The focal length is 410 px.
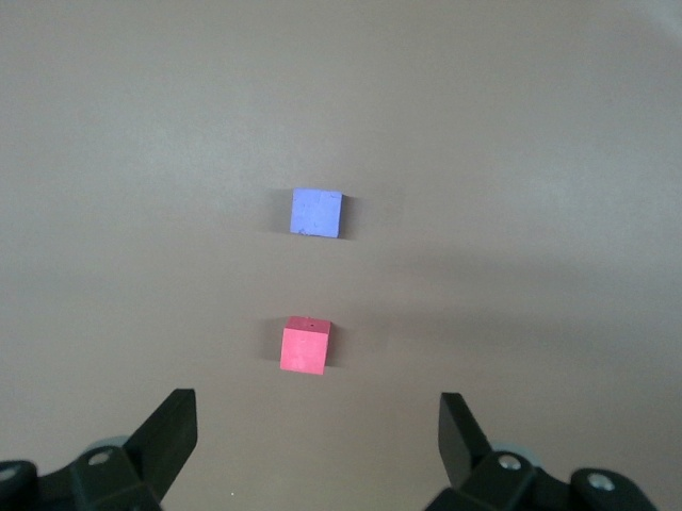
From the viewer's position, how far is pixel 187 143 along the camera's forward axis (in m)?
0.581

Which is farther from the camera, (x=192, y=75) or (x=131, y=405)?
(x=131, y=405)

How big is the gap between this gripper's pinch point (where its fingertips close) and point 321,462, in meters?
0.541

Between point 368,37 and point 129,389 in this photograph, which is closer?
point 368,37

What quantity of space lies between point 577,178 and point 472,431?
1.854 ft

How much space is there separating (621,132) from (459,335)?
363 mm

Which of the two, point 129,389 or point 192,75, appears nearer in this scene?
point 192,75

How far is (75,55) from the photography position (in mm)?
567

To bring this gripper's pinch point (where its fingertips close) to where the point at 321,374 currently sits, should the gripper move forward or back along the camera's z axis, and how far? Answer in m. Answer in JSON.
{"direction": "forward", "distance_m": 0.396}

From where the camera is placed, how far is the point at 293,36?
0.560m

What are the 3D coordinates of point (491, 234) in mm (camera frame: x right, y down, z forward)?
(211, -36, 590)

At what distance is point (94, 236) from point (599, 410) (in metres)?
0.798

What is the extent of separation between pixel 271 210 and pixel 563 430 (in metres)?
0.552

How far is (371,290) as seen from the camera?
0.604 metres

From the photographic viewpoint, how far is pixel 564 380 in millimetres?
616

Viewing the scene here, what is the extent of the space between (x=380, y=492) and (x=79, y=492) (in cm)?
64.4

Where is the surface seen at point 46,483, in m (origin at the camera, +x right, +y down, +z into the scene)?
(-0.076, 0.057, 0.104)

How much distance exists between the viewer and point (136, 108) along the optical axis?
575 mm

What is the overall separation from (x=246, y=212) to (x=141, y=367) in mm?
290

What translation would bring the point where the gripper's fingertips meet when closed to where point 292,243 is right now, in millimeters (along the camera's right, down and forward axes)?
(-64, -87, 432)

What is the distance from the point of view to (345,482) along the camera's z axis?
645 mm

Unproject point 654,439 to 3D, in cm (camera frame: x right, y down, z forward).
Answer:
(47.4, 27.4, 62.6)

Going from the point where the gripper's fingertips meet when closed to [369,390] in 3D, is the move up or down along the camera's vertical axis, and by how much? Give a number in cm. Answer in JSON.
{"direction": "down", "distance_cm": 13.5}

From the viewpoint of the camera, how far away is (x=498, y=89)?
564mm

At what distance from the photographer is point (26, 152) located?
58.5 centimetres
